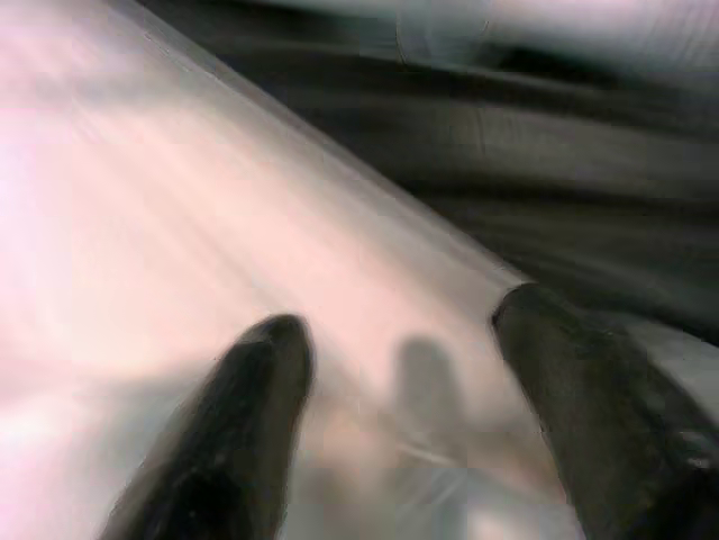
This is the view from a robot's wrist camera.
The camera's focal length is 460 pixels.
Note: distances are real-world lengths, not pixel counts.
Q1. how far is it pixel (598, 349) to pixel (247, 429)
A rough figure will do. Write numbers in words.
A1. Two inches.

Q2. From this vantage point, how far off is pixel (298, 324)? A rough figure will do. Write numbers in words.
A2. Four inches.

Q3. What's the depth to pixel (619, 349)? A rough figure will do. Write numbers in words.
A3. Three inches.

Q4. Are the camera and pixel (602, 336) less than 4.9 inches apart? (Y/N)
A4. Y.

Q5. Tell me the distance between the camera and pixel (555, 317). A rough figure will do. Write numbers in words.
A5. Three inches.

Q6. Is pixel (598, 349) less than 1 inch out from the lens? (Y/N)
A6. N.

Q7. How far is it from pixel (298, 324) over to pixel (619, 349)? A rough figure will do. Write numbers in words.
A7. Two inches.

